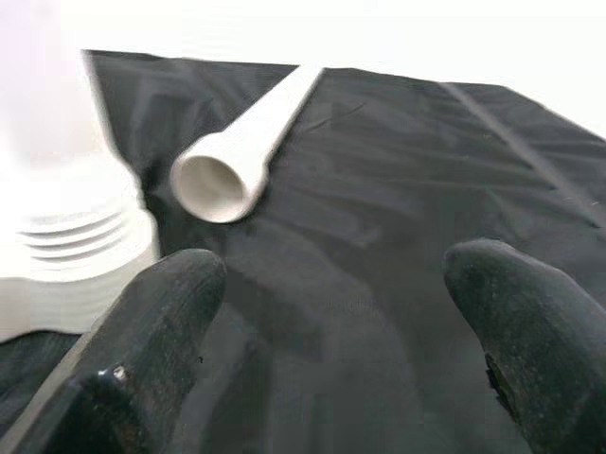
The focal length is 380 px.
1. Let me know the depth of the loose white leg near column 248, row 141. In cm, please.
approx. 24.8 centimeters
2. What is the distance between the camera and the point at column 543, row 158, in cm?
approx. 34.1 centimeters
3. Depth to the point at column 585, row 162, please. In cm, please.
approx. 33.8 centimeters
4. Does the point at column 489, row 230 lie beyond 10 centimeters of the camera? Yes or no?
yes
